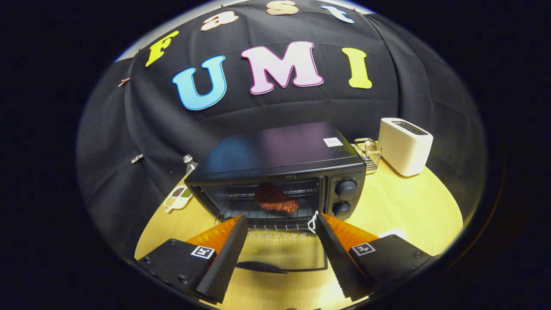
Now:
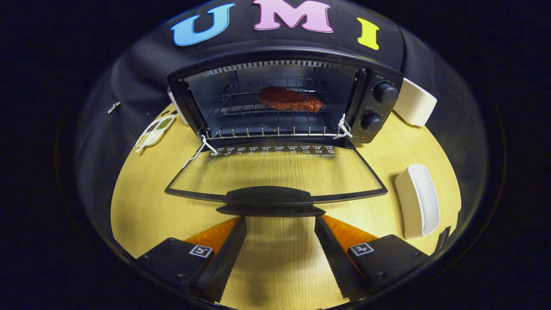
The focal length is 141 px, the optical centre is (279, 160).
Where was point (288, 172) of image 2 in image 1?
[278, 246]
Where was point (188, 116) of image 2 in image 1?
[204, 205]
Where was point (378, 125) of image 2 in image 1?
[345, 212]
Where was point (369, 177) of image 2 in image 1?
hidden
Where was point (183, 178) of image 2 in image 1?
hidden
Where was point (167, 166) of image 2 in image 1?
[193, 230]
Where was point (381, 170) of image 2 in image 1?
hidden
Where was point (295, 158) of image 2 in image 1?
[284, 236]
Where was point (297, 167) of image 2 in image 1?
[285, 242]
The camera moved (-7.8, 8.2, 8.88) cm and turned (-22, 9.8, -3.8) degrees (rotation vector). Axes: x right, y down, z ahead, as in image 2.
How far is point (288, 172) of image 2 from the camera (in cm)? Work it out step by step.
In image 1: (278, 246)
Lens distortion: too large to triangulate
Estimated depth: about 22.6 cm
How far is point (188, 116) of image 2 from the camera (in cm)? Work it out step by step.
In image 1: (204, 205)
Lens distortion: too large to triangulate
Estimated depth: about 17.7 cm
